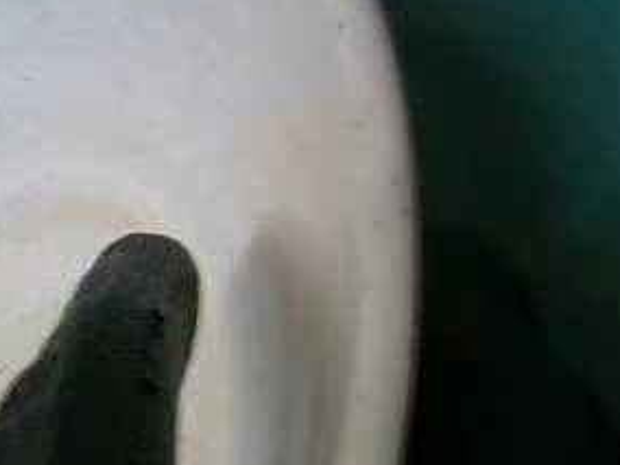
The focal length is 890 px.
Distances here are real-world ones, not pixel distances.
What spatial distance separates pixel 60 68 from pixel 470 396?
10.3 cm

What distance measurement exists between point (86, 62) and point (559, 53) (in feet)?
0.246

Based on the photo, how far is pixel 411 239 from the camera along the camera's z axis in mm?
66

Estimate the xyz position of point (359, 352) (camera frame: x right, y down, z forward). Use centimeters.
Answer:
(0.3, 0.9, 6.5)

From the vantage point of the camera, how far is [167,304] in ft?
0.272

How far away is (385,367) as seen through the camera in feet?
0.210

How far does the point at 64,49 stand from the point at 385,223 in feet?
0.320

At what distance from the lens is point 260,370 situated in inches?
4.47

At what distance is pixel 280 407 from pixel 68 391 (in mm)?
45

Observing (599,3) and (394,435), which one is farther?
(599,3)

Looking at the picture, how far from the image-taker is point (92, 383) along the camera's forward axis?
0.068 metres

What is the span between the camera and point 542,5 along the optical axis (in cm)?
11.9

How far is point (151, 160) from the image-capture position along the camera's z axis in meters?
0.138

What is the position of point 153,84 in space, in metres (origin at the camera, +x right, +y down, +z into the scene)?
(-0.024, -0.023, 0.134)

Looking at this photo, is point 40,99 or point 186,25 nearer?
point 186,25

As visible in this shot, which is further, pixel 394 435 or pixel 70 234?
pixel 70 234

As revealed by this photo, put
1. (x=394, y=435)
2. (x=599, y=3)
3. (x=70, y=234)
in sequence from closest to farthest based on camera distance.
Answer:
1. (x=394, y=435)
2. (x=599, y=3)
3. (x=70, y=234)

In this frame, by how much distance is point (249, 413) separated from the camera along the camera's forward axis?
0.114 meters

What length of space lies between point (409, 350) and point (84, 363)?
2.6 cm

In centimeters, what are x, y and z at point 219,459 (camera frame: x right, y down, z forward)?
(-1.2, 3.0, 11.7)

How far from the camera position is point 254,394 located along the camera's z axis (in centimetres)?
11.4

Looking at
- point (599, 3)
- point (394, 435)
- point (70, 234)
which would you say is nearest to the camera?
point (394, 435)
